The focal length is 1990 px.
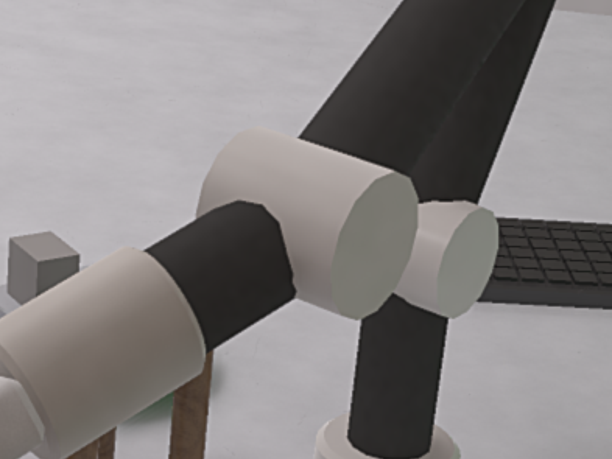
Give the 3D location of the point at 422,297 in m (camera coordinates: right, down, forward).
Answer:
(0.061, 0.036, 1.038)

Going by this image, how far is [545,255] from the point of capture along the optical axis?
4.689ft

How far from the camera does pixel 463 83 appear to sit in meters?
0.89

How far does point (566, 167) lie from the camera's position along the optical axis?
1.66 meters

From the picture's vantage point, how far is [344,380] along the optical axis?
125.2 cm

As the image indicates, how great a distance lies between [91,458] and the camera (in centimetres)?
98.3

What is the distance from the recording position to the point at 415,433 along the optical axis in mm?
1087

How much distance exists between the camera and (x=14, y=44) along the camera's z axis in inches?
71.55

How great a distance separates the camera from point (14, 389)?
719 mm

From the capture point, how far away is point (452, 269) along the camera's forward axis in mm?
1036

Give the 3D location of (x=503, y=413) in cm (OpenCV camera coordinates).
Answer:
(12.2, 11.3, 123.3)
